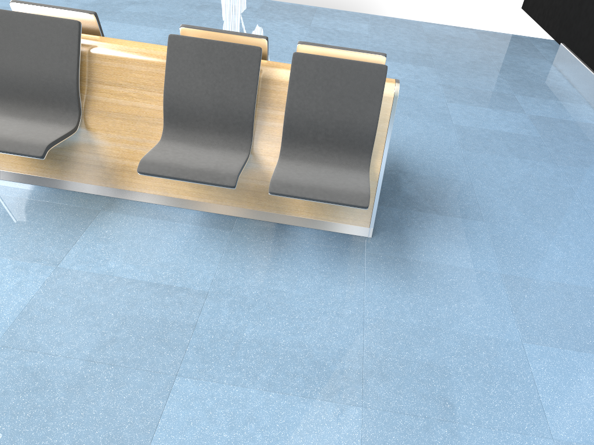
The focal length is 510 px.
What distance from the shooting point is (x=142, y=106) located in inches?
111

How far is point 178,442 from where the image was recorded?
5.91 ft

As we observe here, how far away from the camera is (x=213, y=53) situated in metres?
2.66

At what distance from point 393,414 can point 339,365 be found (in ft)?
0.96

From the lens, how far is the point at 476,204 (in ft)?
11.0

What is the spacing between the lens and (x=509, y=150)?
4.07 meters

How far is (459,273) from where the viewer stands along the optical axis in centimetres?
274

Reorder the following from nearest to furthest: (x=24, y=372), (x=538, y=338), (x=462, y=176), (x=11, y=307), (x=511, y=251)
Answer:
(x=24, y=372) → (x=11, y=307) → (x=538, y=338) → (x=511, y=251) → (x=462, y=176)

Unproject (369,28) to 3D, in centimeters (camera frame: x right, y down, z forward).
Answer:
(94, -251, 664)

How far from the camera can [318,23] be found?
658 cm

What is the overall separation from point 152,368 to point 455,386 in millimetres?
1235

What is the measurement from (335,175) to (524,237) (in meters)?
1.29

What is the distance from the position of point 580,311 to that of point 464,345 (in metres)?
0.74

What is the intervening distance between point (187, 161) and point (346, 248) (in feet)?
3.14

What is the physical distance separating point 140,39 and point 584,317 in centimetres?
475

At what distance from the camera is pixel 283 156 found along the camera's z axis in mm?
2773

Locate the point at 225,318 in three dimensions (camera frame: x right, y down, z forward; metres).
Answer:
(-0.32, 0.43, 2.30)

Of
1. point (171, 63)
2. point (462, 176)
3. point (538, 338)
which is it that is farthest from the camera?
point (462, 176)

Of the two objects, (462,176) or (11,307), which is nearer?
(11,307)

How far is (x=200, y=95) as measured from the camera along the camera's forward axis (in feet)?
8.91

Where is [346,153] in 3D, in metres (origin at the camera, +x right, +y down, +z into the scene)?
(0.26, -0.37, 2.77)

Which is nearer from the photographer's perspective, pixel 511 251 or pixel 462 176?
pixel 511 251
